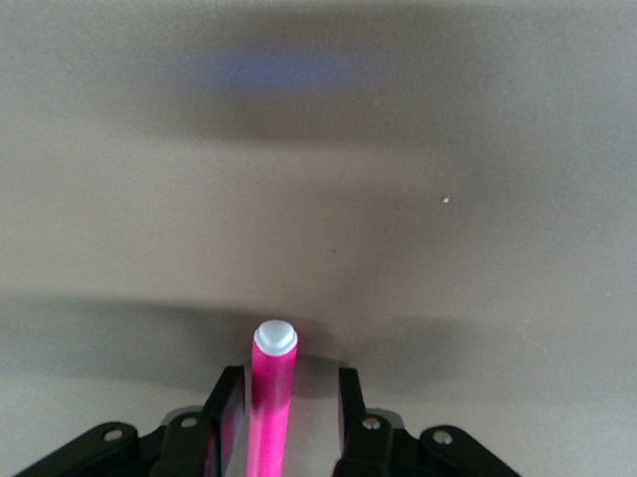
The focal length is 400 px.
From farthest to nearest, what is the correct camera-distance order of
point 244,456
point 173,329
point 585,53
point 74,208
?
point 244,456, point 173,329, point 74,208, point 585,53

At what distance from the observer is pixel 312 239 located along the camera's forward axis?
13.2 cm

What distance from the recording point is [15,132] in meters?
0.119

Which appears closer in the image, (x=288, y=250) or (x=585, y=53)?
(x=585, y=53)

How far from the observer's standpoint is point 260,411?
0.502 feet

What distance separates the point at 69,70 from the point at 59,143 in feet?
0.072

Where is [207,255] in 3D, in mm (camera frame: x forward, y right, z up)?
(136, -37, -6)

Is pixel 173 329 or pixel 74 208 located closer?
pixel 74 208

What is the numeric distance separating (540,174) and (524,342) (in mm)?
65

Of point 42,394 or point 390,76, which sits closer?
point 390,76

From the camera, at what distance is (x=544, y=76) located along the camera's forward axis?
0.107 metres

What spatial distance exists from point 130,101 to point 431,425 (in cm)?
16.5

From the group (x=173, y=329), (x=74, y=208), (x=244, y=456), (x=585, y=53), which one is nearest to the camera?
(x=585, y=53)

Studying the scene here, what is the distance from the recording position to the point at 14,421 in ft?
0.581

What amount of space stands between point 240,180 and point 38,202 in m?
0.067

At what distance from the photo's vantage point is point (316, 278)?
139mm

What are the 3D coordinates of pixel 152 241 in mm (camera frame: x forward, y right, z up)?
(134, -55, -1)

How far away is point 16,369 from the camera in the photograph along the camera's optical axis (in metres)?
0.163

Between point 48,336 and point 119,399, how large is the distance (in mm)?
39

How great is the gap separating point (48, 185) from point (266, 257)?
0.072 metres

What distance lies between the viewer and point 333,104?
0.370ft

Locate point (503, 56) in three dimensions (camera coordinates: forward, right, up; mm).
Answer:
(106, 48, 48)

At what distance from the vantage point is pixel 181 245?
13.4cm
